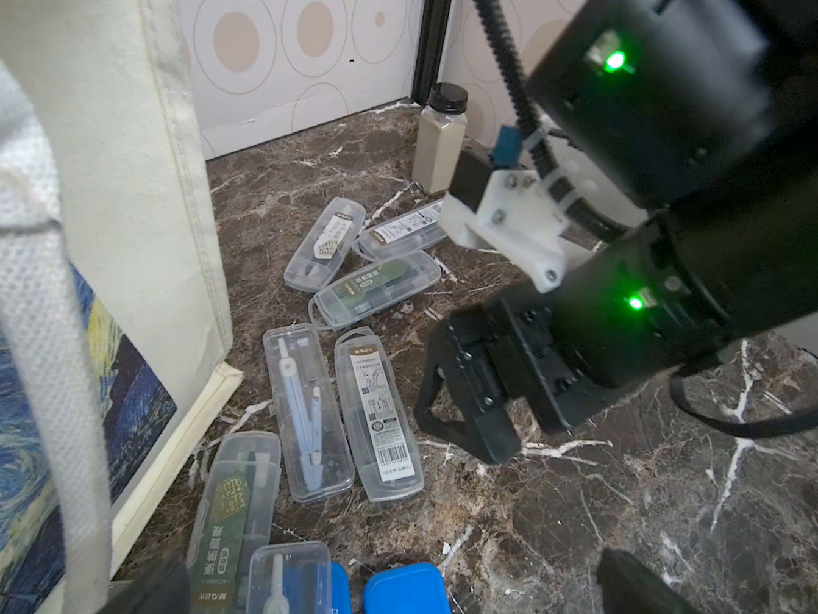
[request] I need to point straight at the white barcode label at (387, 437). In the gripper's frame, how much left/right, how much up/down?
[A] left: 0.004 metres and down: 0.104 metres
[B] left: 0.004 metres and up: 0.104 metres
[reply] A
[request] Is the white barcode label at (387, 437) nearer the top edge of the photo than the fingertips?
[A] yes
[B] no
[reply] A
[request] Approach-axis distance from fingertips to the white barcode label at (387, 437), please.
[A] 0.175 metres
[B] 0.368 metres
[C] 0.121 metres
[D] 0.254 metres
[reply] A
